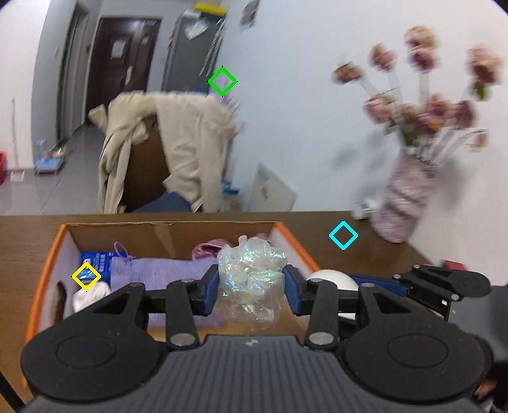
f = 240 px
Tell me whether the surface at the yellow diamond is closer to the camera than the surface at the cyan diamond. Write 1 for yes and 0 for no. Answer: 1
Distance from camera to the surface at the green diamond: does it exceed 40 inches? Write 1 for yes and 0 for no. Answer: 1
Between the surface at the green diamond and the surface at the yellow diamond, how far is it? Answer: 92 inches
